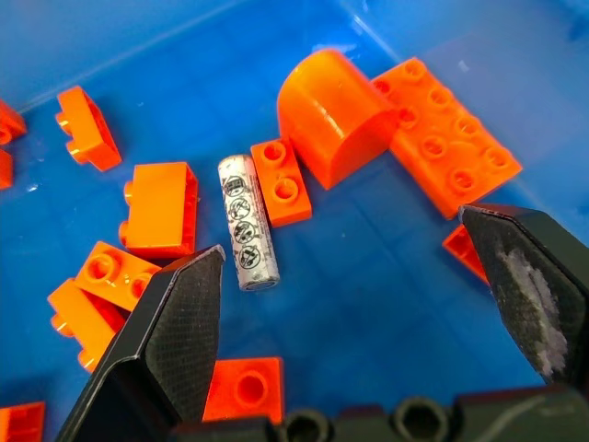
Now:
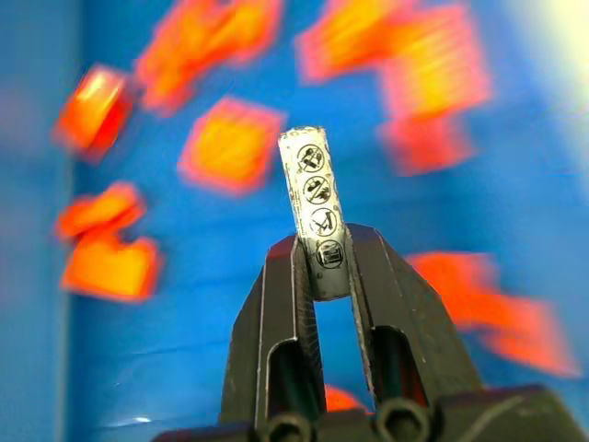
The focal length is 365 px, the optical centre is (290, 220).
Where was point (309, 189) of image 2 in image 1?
moved
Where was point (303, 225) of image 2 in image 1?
moved
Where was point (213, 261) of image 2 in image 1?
out of view
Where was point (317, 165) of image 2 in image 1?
moved
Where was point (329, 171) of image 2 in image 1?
moved
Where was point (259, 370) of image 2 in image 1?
on the gripper
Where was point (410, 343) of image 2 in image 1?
on the gripper
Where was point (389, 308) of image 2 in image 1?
on the gripper
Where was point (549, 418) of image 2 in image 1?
on the gripper
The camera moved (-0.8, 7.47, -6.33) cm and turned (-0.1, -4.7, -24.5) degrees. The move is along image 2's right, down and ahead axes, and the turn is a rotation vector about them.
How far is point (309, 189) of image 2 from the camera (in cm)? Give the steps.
In image 1: it moved, so can't triangulate
Depth ≈ 9.8 cm
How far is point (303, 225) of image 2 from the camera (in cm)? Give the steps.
In image 1: it moved, so can't triangulate
Depth ≈ 9.7 cm
